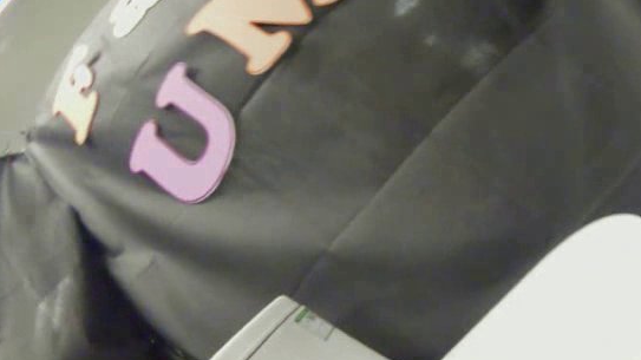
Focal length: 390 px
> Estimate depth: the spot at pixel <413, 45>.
70.6 cm
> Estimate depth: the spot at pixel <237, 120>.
83.5 cm
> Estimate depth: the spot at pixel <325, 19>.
75.8 cm
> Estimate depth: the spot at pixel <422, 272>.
69.4 cm
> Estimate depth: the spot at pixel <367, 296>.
73.7 cm
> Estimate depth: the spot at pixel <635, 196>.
52.7 cm
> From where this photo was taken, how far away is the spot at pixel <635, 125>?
53.8 cm
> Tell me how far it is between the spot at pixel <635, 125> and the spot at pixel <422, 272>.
52.9 cm
